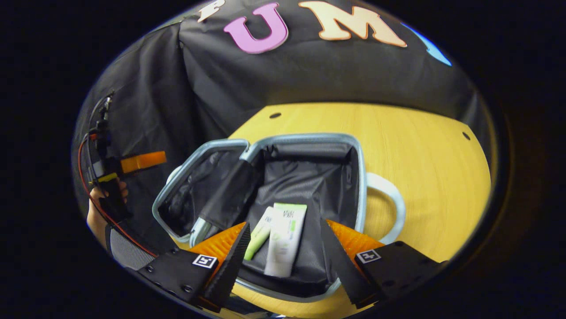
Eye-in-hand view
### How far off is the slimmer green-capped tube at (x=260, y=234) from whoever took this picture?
21.2 centimeters

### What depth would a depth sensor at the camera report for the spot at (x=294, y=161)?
34.5 centimeters

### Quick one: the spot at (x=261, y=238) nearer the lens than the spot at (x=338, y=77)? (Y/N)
Y

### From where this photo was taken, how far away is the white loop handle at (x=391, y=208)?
19.6 centimeters

